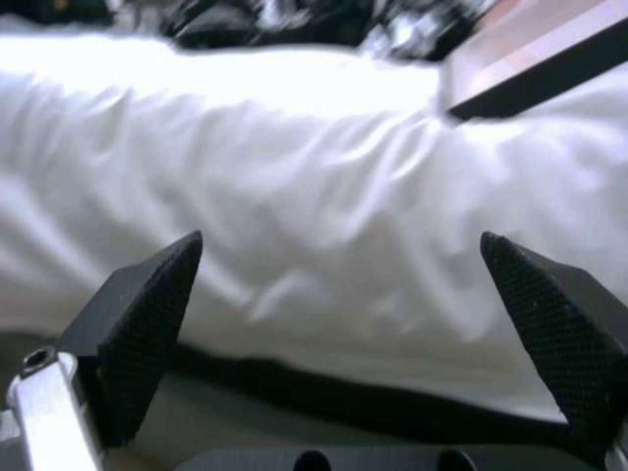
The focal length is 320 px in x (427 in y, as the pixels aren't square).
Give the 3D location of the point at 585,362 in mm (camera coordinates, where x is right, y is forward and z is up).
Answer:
(66, 78, -24)

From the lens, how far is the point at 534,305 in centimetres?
9.5

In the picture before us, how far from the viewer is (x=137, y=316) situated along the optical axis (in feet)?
0.27

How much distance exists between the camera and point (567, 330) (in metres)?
0.08

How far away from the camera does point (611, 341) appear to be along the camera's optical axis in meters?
0.07

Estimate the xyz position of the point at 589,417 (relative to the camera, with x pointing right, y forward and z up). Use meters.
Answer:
(0.066, 0.077, -0.033)

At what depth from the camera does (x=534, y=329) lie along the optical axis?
0.10 metres

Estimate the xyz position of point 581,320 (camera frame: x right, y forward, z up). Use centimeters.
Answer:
(6.6, 7.8, -1.6)

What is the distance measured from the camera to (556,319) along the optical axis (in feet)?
0.28

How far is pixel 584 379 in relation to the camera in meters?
0.08

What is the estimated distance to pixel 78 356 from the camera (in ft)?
0.23

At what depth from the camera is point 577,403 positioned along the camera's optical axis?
0.262 feet
